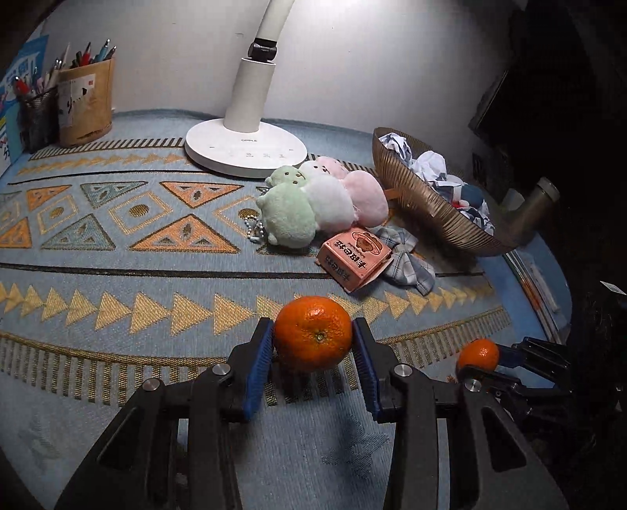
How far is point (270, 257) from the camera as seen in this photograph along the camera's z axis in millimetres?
182

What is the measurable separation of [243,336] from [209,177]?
0.170 m

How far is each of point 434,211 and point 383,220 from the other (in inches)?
2.50

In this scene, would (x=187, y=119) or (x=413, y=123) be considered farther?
(x=413, y=123)

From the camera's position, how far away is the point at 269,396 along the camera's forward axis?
0.117m

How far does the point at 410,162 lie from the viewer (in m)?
0.291

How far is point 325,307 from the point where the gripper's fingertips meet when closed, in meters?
0.025

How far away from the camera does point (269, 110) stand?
1.091 feet

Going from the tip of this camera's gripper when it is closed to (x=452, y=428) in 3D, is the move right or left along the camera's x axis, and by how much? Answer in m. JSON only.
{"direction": "right", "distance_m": 0.049}

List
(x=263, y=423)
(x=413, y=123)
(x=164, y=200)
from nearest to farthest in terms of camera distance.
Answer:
(x=263, y=423) < (x=164, y=200) < (x=413, y=123)

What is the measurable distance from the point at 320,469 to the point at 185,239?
17.9 centimetres

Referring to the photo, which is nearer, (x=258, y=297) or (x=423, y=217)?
(x=258, y=297)

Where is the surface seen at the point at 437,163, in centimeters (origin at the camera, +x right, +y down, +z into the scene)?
(16.7, -13.0, 26.7)

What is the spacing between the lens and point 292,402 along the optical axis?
0.119m

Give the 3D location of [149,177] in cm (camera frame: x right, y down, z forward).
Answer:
(-16.4, -8.6, 19.4)

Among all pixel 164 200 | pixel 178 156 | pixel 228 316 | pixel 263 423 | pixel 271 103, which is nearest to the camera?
pixel 263 423

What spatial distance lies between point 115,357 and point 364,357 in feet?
0.436

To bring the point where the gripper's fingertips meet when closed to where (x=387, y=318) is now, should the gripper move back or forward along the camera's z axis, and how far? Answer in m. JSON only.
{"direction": "forward", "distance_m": 0.051}

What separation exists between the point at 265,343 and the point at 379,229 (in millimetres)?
172

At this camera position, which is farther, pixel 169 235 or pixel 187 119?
pixel 187 119

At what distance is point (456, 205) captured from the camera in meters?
0.281

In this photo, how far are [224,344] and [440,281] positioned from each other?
226 millimetres

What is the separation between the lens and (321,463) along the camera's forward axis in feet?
0.322

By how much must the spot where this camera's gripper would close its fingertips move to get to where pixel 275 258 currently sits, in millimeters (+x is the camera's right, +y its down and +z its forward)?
(-27, -37, 53)

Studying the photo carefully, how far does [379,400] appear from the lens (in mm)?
66

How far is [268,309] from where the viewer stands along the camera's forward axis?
0.153 metres

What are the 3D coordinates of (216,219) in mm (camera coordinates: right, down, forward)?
(-79, -36, 189)
